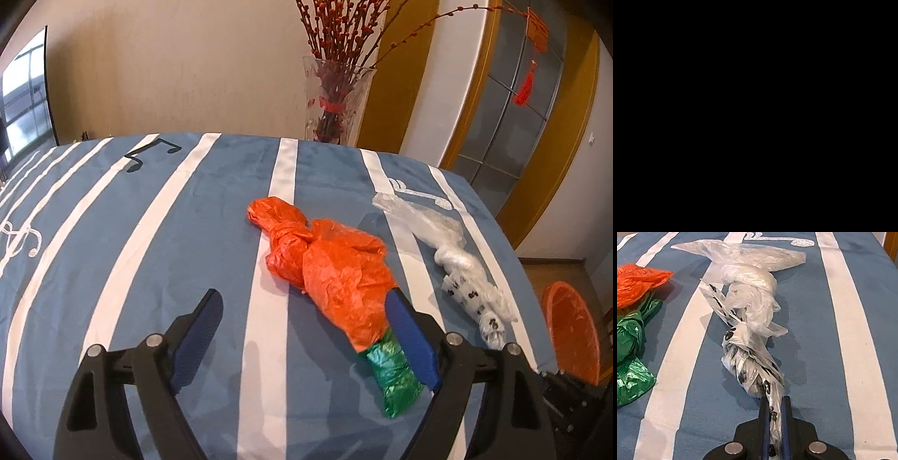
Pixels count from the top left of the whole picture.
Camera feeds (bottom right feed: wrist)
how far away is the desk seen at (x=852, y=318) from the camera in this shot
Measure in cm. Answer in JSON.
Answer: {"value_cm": 17}
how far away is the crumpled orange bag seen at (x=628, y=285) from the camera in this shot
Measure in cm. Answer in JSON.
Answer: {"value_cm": 18}
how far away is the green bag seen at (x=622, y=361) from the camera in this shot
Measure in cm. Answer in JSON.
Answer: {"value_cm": 15}
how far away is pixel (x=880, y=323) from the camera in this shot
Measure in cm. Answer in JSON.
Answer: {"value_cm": 17}
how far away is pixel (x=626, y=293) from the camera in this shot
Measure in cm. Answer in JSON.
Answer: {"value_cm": 16}
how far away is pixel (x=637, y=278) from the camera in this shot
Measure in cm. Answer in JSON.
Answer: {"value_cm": 19}
